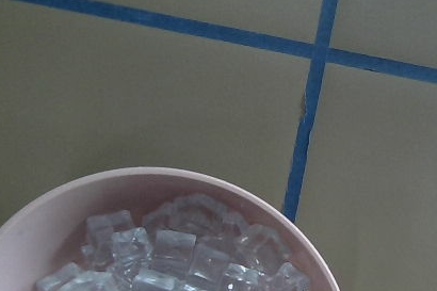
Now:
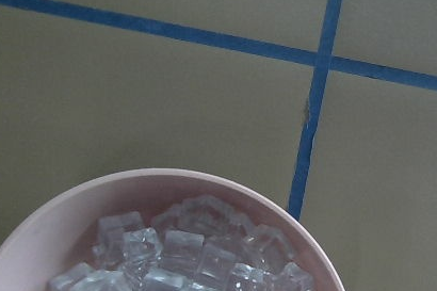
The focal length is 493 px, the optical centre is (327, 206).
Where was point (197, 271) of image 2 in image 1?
[189, 272]
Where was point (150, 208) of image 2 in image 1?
[141, 206]
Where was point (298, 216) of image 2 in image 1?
[294, 215]
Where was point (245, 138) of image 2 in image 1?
[240, 133]
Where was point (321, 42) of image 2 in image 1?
[318, 33]
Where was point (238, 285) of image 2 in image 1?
[231, 286]
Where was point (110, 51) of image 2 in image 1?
[99, 43]
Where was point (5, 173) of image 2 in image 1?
out of view
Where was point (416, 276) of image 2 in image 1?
[415, 276]
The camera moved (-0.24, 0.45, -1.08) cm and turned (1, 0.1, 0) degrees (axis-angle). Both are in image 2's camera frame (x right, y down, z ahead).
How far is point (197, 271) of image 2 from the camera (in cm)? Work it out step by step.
Same point in image 1: (189, 272)
Lens distortion: small
With the camera's turn undone = (189, 272) rotated by (-1, -0.1, 0) degrees = (188, 281)
Shift in y = 281 - 271 = 10 px
Pixels from centre = 281 - 206 = 75 px
Depth = (focal length * move down - pixels from centre * move ahead) / shift = (493 * 0.45 - 75 * (-1.08)) / 10 = (221.85 - (-81)) / 10 = 302.85 / 10 = 30.3 cm
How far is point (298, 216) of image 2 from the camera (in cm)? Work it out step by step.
Same point in image 1: (294, 215)
Lens distortion: small
With the camera's turn undone = (294, 215) rotated by (-1, -0.1, 0) degrees = (293, 224)
Shift in y = 224 - 216 = 8 px, too small to triangulate
Depth ~ 35.4 cm
